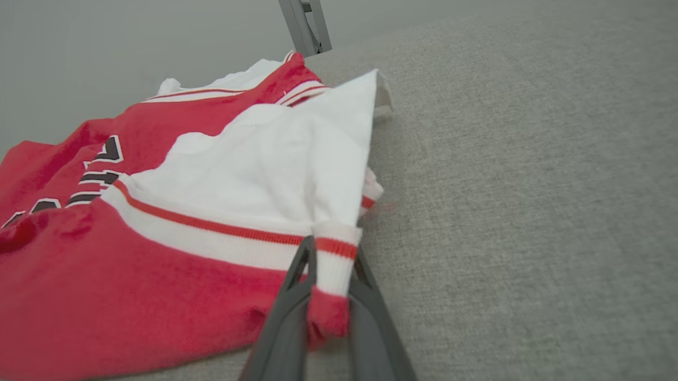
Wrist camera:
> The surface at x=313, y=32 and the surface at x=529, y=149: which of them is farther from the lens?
My answer is the surface at x=313, y=32.
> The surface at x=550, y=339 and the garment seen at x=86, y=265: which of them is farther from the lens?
My answer is the garment seen at x=86, y=265.
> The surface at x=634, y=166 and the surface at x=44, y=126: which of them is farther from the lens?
My answer is the surface at x=44, y=126.
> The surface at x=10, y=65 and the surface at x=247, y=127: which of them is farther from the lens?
My answer is the surface at x=10, y=65.
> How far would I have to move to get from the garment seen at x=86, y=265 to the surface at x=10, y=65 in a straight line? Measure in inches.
I'd say 29.2 inches.
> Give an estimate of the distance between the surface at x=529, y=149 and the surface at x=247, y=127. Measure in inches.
About 5.1 inches.
